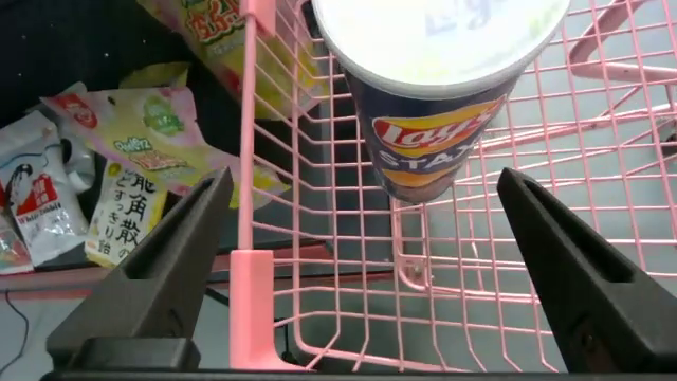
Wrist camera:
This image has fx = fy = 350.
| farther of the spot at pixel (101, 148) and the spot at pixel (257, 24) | the spot at pixel (101, 148) |
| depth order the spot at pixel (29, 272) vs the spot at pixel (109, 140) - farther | the spot at pixel (29, 272) |
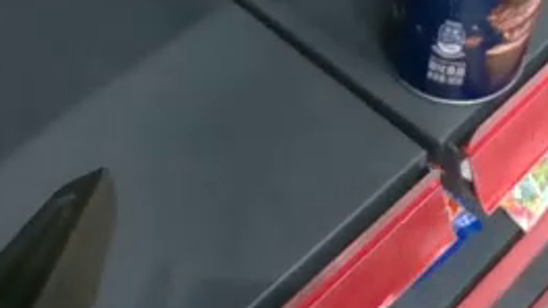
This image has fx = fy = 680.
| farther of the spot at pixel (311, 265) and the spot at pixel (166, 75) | the spot at pixel (166, 75) |
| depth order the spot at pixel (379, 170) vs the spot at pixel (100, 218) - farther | the spot at pixel (379, 170) |
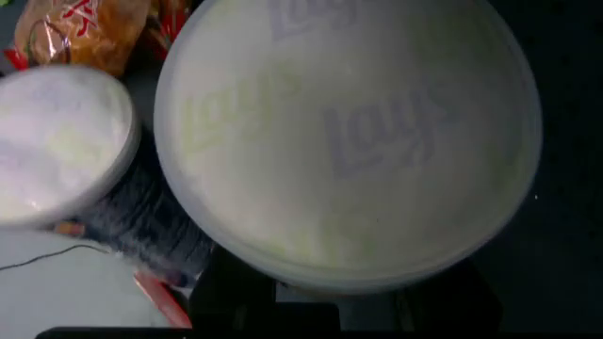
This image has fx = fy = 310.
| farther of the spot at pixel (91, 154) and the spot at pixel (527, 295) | the spot at pixel (527, 295) |
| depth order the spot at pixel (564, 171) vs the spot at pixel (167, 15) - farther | the spot at pixel (167, 15) |
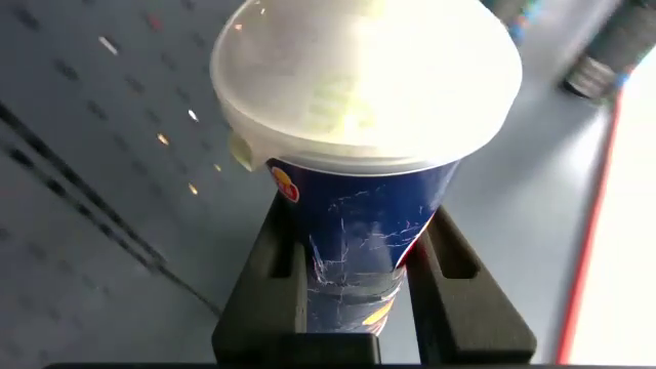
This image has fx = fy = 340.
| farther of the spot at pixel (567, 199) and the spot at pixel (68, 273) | the spot at pixel (567, 199) |
